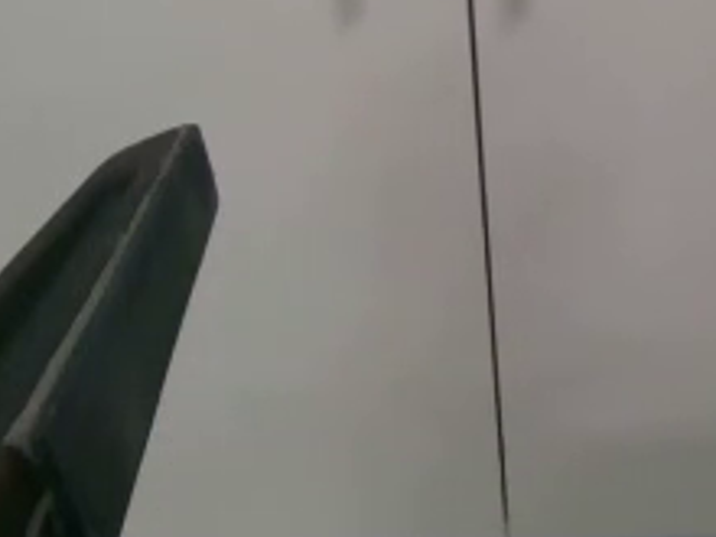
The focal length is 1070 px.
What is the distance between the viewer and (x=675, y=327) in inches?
23.08

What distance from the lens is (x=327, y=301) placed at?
604 mm

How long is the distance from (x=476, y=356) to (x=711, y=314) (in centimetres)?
13.6

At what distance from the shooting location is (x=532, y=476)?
67.7 cm

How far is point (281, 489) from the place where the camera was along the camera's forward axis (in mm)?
707

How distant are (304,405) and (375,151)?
187 mm

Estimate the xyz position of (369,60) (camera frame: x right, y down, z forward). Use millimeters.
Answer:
(7, -99, 507)

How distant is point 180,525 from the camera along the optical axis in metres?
0.738

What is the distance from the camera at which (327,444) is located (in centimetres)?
67.7

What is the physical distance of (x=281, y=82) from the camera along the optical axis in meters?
0.521

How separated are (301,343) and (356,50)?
19.2 centimetres

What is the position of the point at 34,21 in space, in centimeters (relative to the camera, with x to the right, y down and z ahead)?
(-14.7, -11.6, 51.8)

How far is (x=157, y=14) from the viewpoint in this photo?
506 millimetres

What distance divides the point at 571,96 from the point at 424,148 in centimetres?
7.8

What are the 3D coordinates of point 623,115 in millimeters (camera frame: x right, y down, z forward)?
(131, -75, 506)

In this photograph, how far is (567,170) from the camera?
0.531 meters

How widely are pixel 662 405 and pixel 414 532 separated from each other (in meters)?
0.195

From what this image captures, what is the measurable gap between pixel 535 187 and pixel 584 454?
0.671 feet
